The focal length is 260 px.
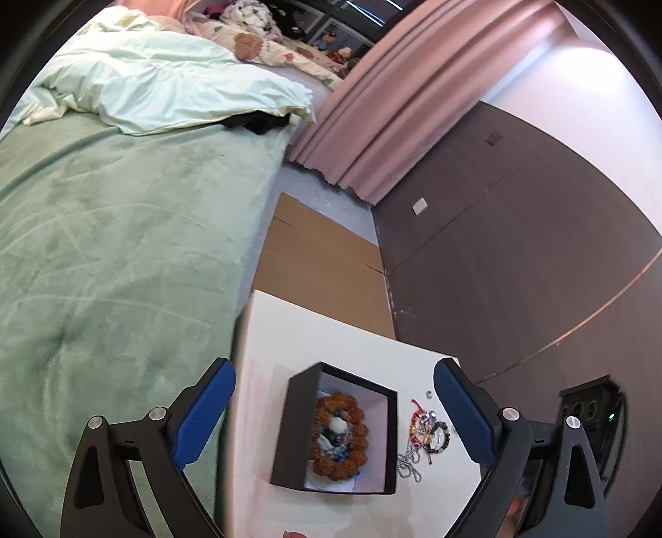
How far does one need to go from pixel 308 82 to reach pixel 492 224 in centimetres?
125.2

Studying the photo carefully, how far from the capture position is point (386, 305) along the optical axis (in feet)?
4.106

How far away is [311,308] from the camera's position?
3.095ft

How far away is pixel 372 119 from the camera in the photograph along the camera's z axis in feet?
3.988

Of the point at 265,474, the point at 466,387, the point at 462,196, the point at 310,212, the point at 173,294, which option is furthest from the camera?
the point at 310,212

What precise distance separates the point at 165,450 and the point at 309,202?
1413 mm

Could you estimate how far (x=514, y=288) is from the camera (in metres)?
0.732

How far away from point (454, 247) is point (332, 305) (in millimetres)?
602

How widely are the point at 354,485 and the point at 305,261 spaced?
927mm

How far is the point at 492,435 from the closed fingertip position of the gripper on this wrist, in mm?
89

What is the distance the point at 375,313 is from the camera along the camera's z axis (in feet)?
3.805

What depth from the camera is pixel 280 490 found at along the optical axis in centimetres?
17.4

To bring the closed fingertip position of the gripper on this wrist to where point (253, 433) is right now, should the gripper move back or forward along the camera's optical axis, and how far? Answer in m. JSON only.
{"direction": "forward", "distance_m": 0.065}

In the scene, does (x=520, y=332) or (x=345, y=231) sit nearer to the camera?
(x=520, y=332)

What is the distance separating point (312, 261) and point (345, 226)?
45.2cm

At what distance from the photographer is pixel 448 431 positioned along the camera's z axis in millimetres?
352

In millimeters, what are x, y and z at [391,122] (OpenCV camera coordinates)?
(344, -975, 1244)

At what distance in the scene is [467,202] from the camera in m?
1.052

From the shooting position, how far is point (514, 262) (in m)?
0.760

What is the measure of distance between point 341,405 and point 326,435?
3.4cm

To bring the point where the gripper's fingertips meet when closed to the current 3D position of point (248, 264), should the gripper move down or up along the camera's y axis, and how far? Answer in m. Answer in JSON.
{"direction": "up", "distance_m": 0.066}

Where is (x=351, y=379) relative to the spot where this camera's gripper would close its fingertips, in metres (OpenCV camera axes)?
(0.018, 0.054, 0.105)

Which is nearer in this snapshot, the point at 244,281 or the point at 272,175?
the point at 244,281

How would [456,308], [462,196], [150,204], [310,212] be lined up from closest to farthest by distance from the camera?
[150,204], [456,308], [462,196], [310,212]

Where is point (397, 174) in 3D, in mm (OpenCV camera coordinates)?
(422, -748, 1521)

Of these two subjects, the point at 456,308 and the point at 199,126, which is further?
the point at 456,308

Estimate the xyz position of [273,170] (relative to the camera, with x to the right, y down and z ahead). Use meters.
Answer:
(-0.127, -0.250, 0.492)
